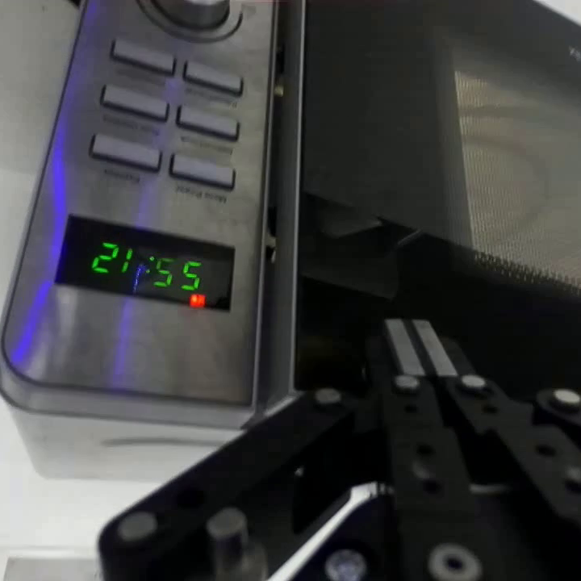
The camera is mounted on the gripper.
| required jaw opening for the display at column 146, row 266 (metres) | 0.02 |
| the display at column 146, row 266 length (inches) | 2 |
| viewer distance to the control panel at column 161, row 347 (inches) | 7 |
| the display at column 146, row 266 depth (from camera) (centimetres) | 18 |
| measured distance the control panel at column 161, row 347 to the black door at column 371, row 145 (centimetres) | 11 |
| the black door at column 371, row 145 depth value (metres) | 0.21 |
